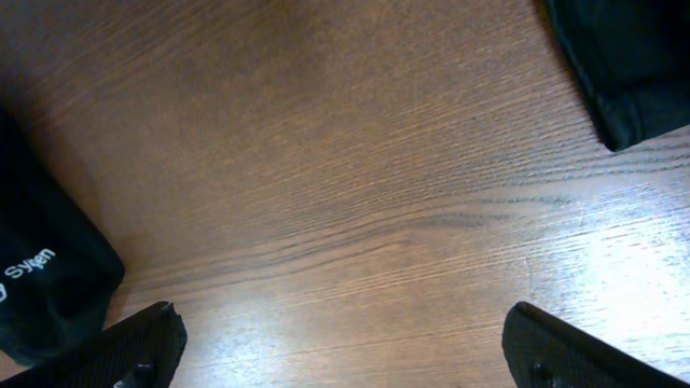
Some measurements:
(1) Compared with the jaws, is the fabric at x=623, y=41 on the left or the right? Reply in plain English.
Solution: In this image, the fabric at x=623, y=41 sits on the gripper's right.
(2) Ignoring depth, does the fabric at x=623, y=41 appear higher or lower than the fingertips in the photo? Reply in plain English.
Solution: The fabric at x=623, y=41 is higher in the photo.
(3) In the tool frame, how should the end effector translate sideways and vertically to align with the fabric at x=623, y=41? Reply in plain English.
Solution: The sideways and vertical offset from the gripper's axis to the fabric at x=623, y=41 is 13.5 cm to the right and 6.8 cm up.
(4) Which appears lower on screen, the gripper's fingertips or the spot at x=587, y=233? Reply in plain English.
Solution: The gripper's fingertips are lower in the photo.
